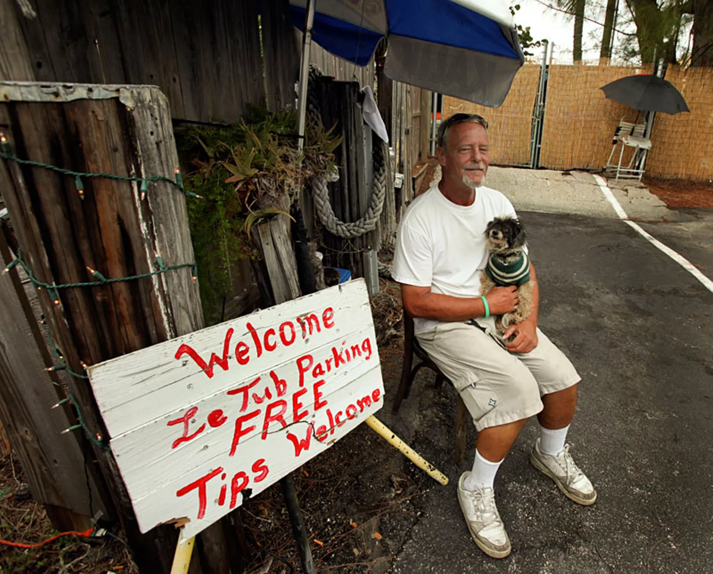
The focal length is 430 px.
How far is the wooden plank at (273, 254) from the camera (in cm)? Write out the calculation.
Edges: (268, 220), (294, 299)
Actual size: about 31.7 cm
Apparent size = sqrt((294 - 268)^2 + (299 - 220)^2) = 83 px
Depth = focal length * actual size / apparent size = 430 * 31.7 / 83 = 164.2 cm
